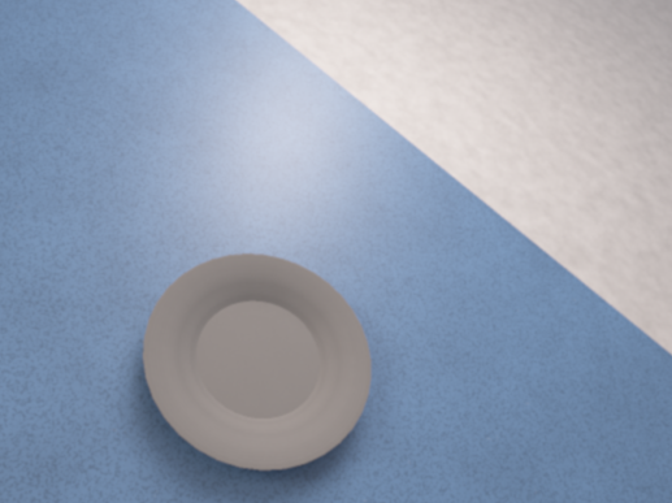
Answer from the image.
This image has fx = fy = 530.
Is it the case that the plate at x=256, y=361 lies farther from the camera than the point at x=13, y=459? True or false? true
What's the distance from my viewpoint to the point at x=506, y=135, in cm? ~205 cm
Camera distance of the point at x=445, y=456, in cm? ~36 cm
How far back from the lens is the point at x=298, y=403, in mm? ~340 mm
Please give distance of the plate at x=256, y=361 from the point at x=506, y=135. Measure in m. ~1.91 m
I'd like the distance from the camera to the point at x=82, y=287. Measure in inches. ~13 in
